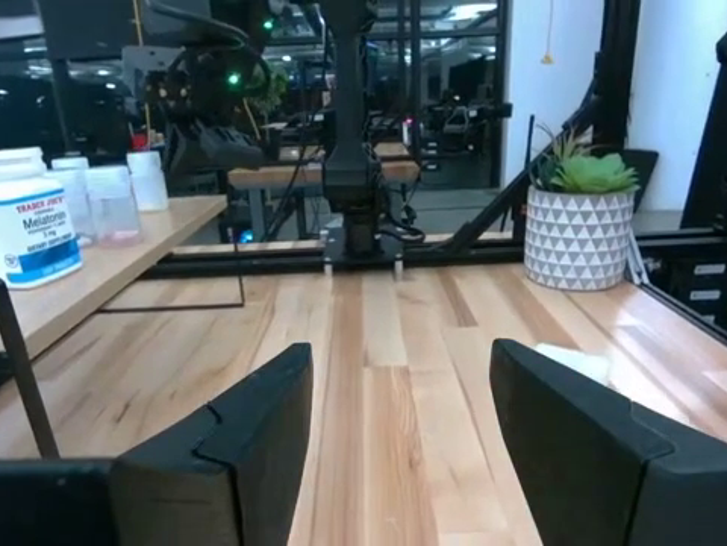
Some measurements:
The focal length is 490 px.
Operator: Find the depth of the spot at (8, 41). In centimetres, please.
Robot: 303.2 cm from the camera.
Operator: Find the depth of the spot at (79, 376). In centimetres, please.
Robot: 48.9 cm from the camera.
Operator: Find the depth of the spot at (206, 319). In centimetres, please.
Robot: 61.1 cm from the camera.
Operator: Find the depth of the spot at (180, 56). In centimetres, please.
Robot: 44.6 cm from the camera.
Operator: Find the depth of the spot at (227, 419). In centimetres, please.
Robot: 6.9 cm from the camera.
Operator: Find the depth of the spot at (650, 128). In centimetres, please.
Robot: 334.3 cm from the camera.
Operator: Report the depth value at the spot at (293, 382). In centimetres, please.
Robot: Maybe 8.5 cm.
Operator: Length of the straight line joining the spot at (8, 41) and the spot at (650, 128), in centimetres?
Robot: The distance is about 421.8 cm.
